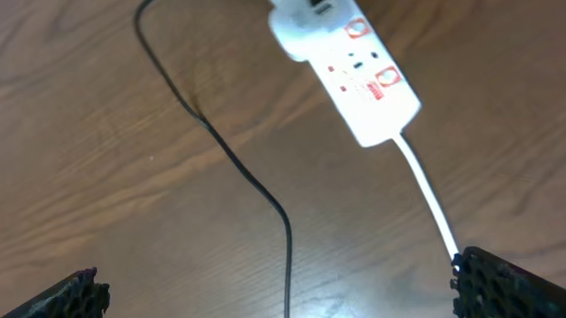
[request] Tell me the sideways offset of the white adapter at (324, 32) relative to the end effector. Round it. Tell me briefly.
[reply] Close to 2 inches right.
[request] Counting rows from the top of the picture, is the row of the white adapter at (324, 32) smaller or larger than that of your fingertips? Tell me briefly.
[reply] The row number is smaller for the white adapter at (324, 32).
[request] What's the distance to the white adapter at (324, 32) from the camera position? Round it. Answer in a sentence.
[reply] The camera is 12 inches from the white adapter at (324, 32).
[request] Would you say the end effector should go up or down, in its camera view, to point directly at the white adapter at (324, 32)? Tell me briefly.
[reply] Up, as the camera sees it.
